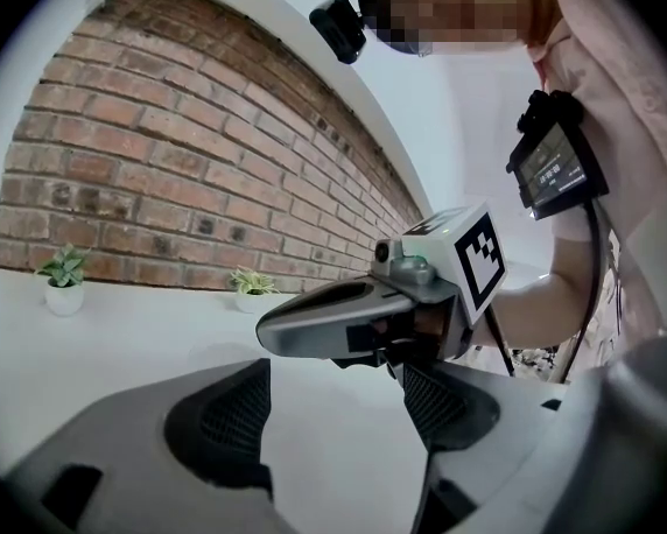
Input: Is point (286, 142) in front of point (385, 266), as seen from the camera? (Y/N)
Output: N
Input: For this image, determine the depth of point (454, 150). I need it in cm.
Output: The z-distance from the camera to point (454, 150) is 139.2cm.
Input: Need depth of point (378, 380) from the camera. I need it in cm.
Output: The camera is separated from point (378, 380) by 25.4cm.
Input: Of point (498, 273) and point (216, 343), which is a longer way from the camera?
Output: Of point (498, 273) and point (216, 343), the more remote from the camera is point (216, 343).
